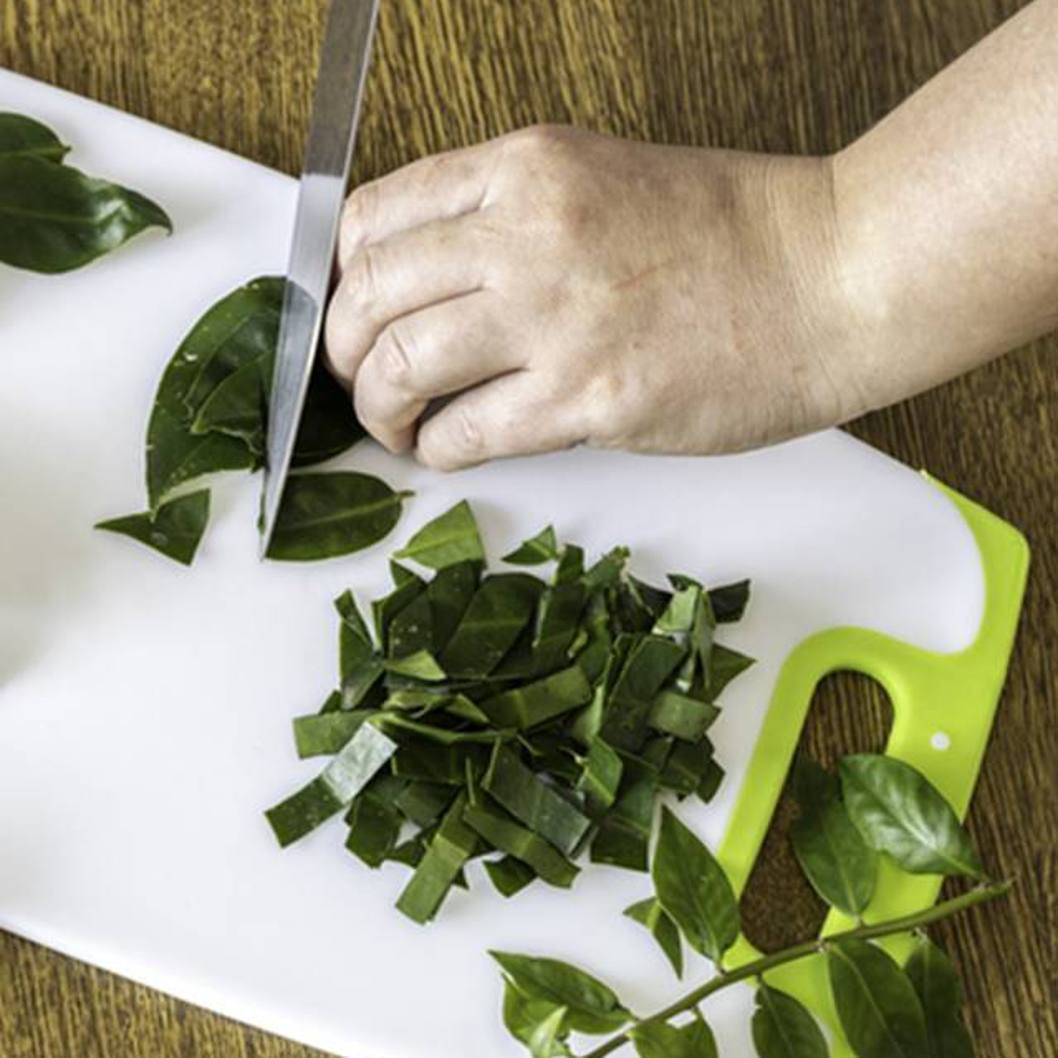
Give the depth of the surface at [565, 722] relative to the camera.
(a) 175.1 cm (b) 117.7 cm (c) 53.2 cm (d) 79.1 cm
(d)
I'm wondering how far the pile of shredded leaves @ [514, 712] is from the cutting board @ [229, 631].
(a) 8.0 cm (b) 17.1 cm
(a)
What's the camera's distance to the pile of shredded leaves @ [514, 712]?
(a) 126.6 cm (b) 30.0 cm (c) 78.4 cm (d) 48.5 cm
(c)
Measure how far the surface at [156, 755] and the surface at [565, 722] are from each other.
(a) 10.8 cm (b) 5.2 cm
(a)
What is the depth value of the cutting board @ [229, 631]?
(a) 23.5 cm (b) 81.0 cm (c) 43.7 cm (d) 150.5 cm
(b)
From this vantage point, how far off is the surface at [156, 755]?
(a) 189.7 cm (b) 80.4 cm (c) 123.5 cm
(b)
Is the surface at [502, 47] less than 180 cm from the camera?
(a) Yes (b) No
(a)
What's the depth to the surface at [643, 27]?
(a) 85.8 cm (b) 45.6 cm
(a)
